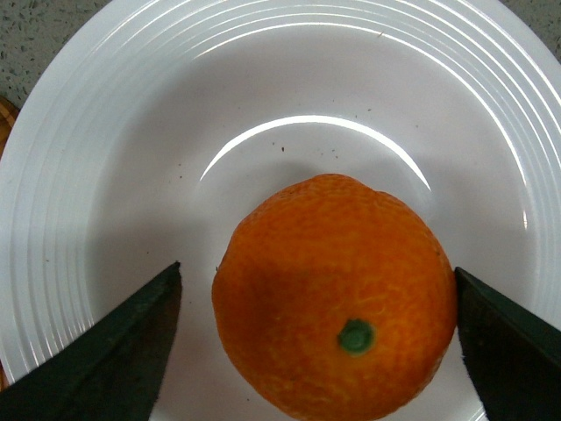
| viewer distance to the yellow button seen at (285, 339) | Not in this picture |
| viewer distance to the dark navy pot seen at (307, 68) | Dark navy pot not found |
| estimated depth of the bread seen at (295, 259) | Bread not found |
| distant one of the large white deep plate seen at (80, 194), the spot at (460, 191) | The spot at (460, 191) |
